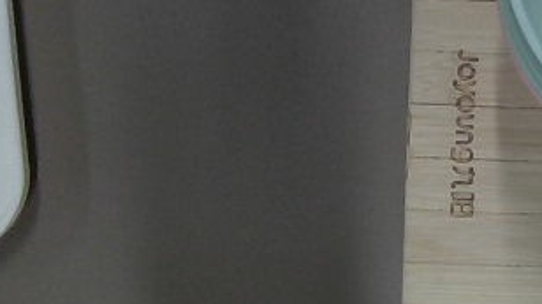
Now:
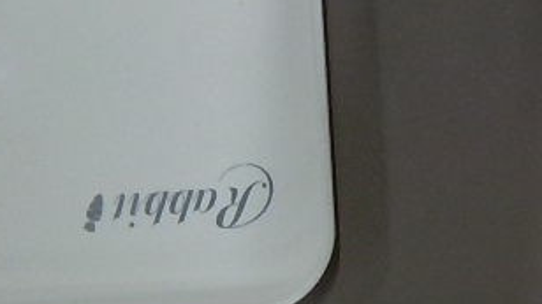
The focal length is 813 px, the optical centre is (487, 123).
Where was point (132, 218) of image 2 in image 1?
out of view
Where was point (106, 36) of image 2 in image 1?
out of view
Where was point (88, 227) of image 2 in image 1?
out of view
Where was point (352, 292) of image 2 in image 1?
[50, 232]
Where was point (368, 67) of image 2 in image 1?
[59, 10]
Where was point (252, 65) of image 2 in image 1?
out of view
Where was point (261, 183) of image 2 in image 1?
out of view
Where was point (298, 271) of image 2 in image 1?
out of view
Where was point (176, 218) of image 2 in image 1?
out of view
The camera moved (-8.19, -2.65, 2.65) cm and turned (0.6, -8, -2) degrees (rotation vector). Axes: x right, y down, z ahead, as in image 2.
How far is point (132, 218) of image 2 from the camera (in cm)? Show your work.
In image 1: out of view, so can't triangulate
Depth by eye ≈ 35.7 cm
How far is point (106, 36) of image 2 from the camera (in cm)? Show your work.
In image 1: out of view, so can't triangulate
Depth by eye ≈ 36.1 cm
